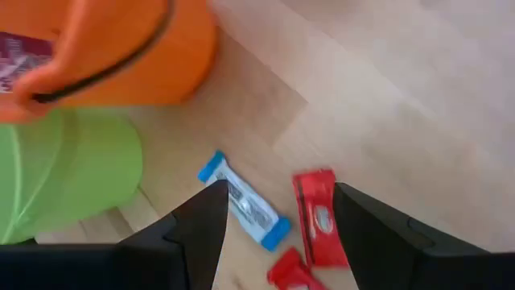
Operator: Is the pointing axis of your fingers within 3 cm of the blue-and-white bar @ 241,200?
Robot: No
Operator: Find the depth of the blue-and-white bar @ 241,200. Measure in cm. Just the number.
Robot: 22
